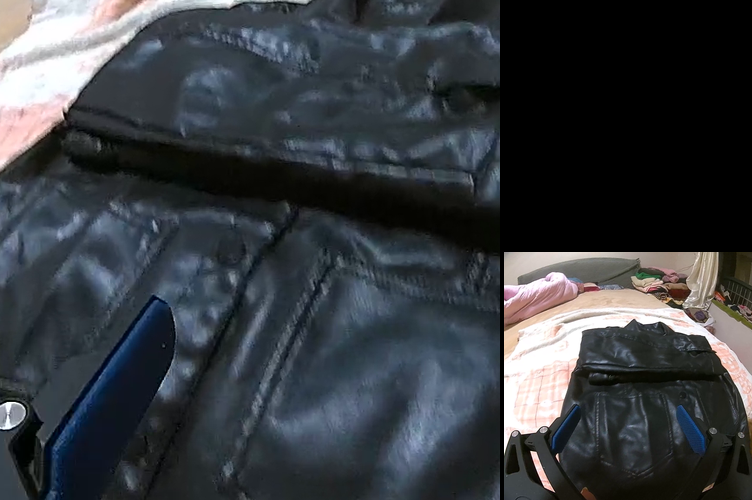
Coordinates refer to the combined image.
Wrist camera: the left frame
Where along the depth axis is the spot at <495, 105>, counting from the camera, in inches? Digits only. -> 9.9
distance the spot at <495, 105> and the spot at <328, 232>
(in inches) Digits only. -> 4.4
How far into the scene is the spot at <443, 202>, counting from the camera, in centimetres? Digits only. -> 23.9
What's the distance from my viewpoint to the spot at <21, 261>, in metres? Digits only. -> 0.320
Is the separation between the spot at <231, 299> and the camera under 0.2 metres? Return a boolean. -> False
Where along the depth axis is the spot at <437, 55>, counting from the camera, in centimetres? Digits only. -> 31.1
